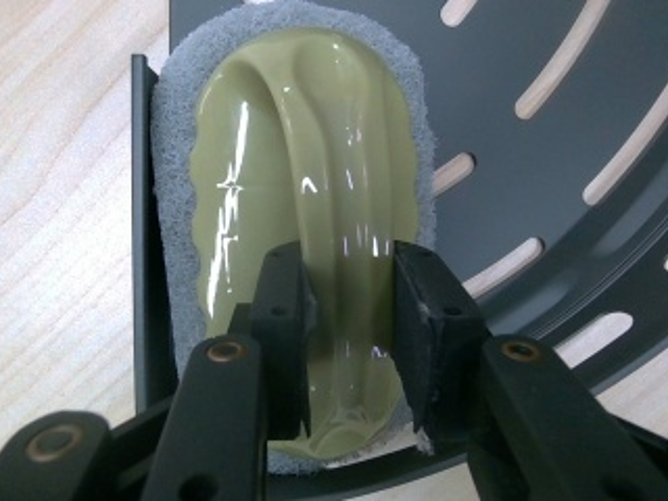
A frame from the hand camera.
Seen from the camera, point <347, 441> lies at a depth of 10.7 cm.
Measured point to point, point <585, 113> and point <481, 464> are 13.7 cm apart.
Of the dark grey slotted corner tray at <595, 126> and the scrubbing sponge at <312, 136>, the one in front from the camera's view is the scrubbing sponge.
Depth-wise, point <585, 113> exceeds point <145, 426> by 9.7 cm.
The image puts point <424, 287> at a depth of 8.6 cm.
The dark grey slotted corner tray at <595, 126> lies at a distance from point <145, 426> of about 17.1 cm.
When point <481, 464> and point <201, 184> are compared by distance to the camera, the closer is point <481, 464>.
